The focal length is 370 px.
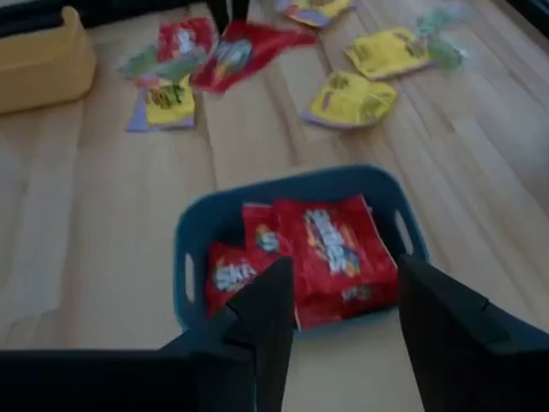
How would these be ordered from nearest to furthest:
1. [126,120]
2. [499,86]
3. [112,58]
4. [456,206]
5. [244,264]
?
[244,264] < [456,206] < [499,86] < [126,120] < [112,58]

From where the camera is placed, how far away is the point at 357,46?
0.413 metres

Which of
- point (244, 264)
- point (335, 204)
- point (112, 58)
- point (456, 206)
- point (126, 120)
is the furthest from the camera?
point (112, 58)

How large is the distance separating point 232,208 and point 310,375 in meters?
0.127

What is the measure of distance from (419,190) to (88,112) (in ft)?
1.195

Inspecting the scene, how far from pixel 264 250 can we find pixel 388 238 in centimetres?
9.1

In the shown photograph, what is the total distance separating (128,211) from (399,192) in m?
0.238

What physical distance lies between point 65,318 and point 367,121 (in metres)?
0.307

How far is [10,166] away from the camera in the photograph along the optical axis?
402 millimetres

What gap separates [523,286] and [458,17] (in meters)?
0.339

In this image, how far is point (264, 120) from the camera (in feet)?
1.257

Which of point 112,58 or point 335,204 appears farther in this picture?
point 112,58

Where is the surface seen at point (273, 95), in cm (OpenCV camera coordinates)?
(0.0, -11.9, 40.3)

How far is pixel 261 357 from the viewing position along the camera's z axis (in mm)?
65

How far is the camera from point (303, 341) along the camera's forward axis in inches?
10.18

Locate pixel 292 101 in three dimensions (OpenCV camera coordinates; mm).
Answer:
(19, -110, 393)

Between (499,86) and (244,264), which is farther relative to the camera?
(499,86)

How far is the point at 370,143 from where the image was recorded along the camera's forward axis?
0.346 meters

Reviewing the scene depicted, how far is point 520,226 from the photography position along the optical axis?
278 mm

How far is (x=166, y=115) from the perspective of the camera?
0.399m

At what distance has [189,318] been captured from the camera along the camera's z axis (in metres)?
0.229

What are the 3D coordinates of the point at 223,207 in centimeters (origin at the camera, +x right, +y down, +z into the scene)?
(-3.6, 0.1, 27.4)

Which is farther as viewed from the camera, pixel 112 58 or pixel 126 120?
pixel 112 58
